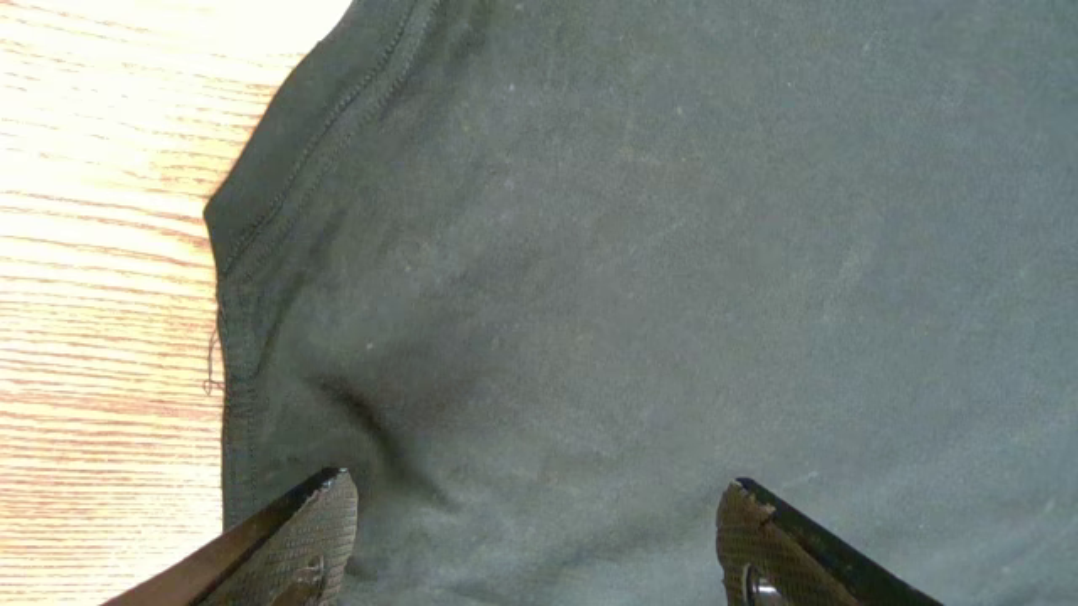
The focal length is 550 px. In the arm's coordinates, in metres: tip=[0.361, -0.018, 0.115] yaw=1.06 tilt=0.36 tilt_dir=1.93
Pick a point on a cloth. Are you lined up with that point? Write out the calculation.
Cloth: at (645, 244)
Where the gripper would land: (463, 335)
Offset right in the image: about 0.074 m
Offset up in the image: about 0.035 m
Image right, in the arm's axes = (cos(yaw), sin(yaw)) = (cos(1.06), sin(1.06)) = (0.489, 0.872)
Image up, in the arm's axes = (-sin(yaw), cos(yaw)) = (-0.872, 0.489)
Move = offset right * image right + offset up * image up = 0.074 * (0.489, 0.872) + 0.035 * (-0.872, 0.489) = (0.006, 0.082) m
Target = tip + move = (0.361, -0.018) + (0.006, 0.082) = (0.367, 0.064) m
Length of the move = sqrt(0.006^2 + 0.082^2) = 0.082 m
Lined up (within 0.02 m)? 0.082 >= 0.02, so no
